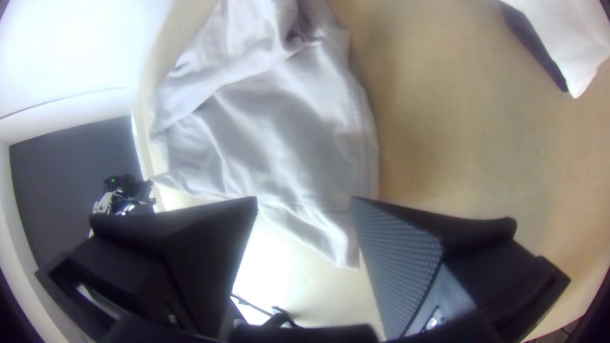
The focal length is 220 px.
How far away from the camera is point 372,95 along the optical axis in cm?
15.9

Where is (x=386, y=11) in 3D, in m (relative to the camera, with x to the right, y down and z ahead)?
(0.064, -0.106, 0.140)

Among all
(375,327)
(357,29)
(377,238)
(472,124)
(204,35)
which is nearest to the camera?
(377,238)

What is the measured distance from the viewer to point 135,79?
937mm

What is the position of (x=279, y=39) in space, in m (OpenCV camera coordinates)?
(-0.020, -0.081, 0.151)

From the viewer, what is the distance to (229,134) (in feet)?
0.737

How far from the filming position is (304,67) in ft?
0.517

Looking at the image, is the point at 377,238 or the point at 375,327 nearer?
the point at 377,238

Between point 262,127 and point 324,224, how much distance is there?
98 mm

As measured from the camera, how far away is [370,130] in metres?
0.155

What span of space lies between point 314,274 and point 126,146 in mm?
1843

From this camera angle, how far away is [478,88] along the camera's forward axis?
11.3 centimetres

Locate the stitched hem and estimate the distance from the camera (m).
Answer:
(372, 152), 0.156 m

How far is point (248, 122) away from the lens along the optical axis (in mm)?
201

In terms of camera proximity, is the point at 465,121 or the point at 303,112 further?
the point at 303,112

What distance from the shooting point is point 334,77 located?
5.80 inches

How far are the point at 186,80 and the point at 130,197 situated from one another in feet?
1.329

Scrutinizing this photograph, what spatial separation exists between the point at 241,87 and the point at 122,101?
5.041 ft
